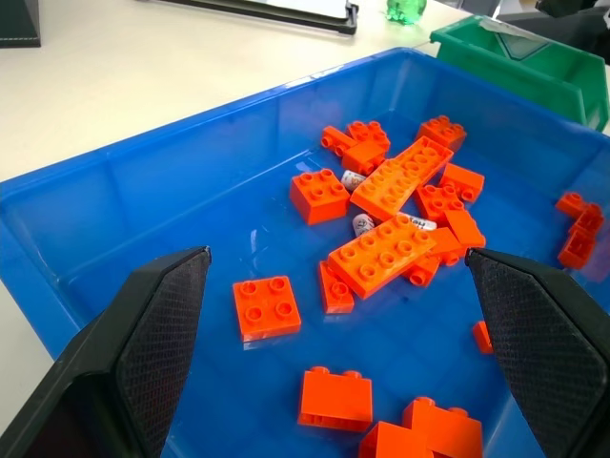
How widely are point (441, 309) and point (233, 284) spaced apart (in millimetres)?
121

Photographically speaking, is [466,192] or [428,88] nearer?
[466,192]

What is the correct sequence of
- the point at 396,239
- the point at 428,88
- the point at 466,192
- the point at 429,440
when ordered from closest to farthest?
the point at 429,440
the point at 396,239
the point at 466,192
the point at 428,88

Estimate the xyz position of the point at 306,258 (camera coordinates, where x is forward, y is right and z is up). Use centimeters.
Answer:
(23.4, 0.1, -1.6)

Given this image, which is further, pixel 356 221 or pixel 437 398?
pixel 356 221

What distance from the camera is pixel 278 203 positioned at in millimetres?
263

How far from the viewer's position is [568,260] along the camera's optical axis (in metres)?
0.25

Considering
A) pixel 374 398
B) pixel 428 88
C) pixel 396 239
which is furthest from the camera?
pixel 428 88

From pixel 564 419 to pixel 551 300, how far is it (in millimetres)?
20

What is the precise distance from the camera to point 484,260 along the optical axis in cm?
9.4

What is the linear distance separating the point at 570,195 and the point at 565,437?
29.9 cm

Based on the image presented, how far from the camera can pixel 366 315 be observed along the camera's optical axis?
210mm

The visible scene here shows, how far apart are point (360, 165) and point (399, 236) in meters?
0.08

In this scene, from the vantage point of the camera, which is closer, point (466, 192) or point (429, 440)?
point (429, 440)

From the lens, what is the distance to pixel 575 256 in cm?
25.0

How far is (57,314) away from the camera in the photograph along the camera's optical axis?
5.04 inches

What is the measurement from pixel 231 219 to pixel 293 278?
5.9 cm

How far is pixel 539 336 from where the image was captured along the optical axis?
0.07 metres

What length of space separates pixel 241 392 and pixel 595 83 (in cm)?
45.1

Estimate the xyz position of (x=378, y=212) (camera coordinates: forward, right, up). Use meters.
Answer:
(0.243, 0.048, 0.013)

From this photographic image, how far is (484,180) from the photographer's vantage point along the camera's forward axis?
31.7 centimetres

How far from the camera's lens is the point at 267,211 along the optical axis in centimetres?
25.6

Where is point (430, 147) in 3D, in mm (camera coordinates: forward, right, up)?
(314, 105, 71)
